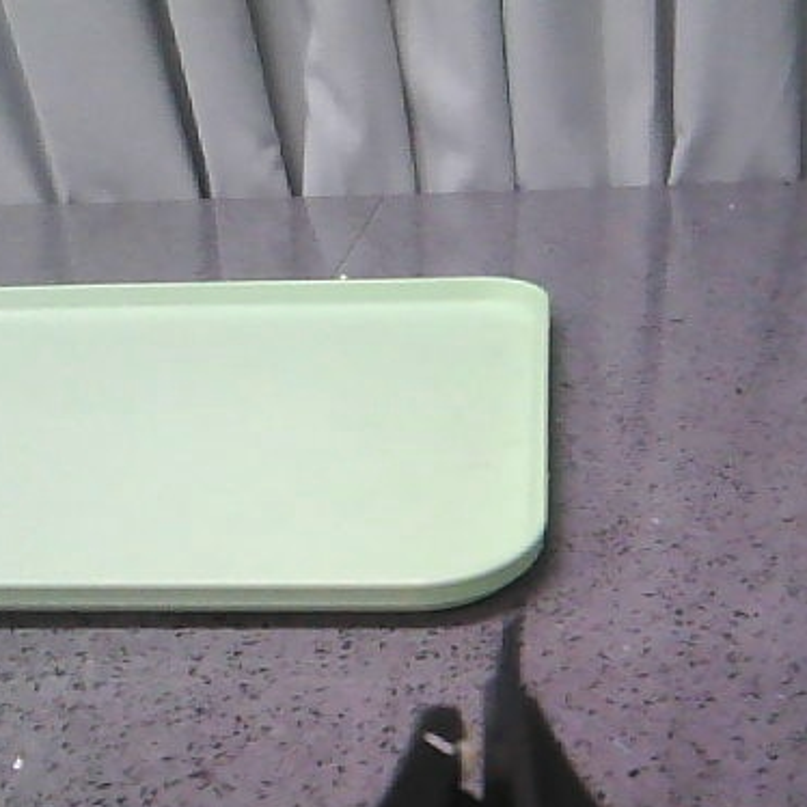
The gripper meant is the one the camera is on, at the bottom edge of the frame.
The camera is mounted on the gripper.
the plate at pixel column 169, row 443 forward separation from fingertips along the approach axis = 10.3 inches
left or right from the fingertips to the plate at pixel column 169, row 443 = Left
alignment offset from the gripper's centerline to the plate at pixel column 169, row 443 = 4.3 inches to the left; 1.8 inches down
